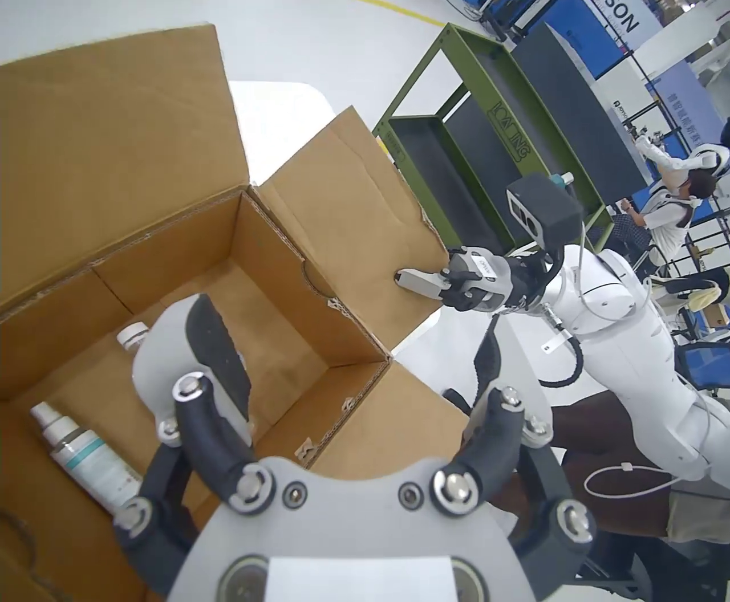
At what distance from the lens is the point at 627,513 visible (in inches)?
23.51

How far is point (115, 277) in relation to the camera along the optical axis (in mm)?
238

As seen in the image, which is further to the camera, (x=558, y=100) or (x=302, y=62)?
(x=302, y=62)

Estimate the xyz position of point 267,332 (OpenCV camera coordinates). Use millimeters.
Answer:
(-122, 39, 382)

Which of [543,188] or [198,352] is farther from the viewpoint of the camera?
[543,188]

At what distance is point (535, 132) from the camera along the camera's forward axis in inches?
33.46

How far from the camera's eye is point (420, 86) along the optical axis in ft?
6.886

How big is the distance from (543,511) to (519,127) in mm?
853

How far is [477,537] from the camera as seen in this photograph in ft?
0.170

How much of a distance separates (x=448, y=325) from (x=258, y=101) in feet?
4.261

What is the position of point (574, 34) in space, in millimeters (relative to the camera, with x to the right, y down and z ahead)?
(3190, -3916, 3460)

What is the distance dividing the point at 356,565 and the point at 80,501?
1.135ft

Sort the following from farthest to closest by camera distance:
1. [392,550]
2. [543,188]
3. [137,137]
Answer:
[543,188] → [137,137] → [392,550]

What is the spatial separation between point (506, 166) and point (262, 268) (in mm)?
1138

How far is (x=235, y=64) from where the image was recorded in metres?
1.291

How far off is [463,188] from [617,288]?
3.082ft

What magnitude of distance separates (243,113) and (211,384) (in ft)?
1.871

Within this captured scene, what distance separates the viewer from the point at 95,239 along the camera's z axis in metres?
0.198

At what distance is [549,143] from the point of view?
0.867 m

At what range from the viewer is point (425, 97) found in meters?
2.087

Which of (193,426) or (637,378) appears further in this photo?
(637,378)

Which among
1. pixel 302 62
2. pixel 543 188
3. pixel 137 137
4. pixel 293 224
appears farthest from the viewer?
pixel 302 62

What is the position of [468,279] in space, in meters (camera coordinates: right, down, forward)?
(0.116, -0.026, 0.276)
